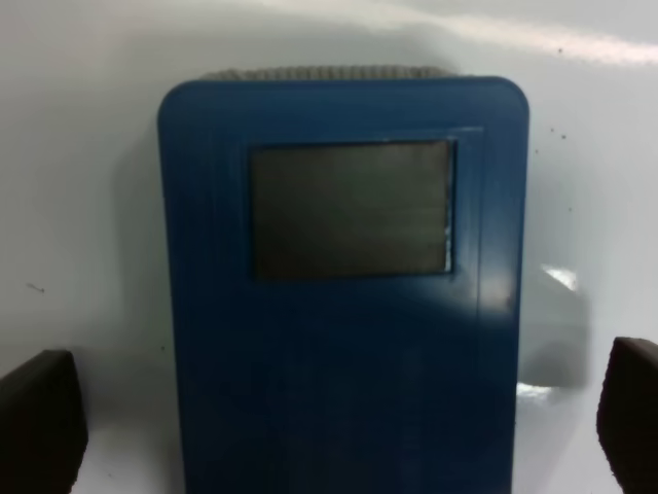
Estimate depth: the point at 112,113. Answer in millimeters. around 116 mm
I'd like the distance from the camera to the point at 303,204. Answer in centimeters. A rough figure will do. around 10 cm
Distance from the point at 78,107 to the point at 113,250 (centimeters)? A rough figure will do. around 3 cm
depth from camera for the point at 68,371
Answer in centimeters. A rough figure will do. around 12 cm
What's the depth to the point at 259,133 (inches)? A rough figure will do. around 4 in
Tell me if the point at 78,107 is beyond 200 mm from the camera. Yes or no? no
